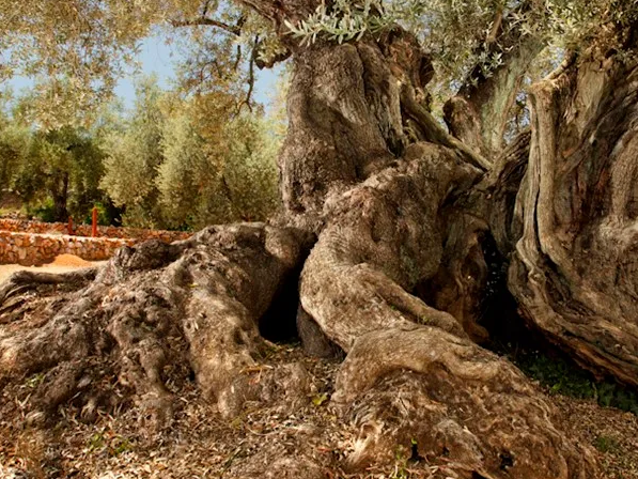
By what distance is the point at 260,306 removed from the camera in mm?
5325

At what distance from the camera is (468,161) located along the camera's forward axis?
7154mm

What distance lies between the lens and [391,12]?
598 centimetres

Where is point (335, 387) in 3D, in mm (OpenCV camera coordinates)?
(115, 952, 3879)

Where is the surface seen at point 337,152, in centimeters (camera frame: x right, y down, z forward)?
(21, -93, 628)

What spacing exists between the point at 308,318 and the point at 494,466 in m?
2.24

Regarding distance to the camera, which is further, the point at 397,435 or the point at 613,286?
the point at 613,286

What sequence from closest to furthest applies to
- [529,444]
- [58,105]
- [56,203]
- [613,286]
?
[529,444] → [613,286] → [58,105] → [56,203]

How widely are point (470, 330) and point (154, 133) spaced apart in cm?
2218

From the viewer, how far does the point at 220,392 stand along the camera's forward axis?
4.14 m

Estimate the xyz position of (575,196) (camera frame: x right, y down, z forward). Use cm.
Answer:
(261, -44, 576)

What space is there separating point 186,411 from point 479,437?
1955 millimetres

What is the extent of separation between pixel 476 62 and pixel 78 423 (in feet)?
23.5

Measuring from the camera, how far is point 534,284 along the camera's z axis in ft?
17.5

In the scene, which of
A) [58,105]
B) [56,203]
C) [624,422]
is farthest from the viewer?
[56,203]

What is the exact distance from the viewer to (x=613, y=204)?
18.6 feet

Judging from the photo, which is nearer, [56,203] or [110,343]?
[110,343]

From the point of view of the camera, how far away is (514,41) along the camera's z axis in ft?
27.7

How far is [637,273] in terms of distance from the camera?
5.56 m

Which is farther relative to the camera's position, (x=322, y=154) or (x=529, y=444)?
(x=322, y=154)

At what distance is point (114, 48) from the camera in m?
10.7

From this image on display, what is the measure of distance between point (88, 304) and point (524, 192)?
4199mm

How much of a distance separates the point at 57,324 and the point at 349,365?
2462 millimetres
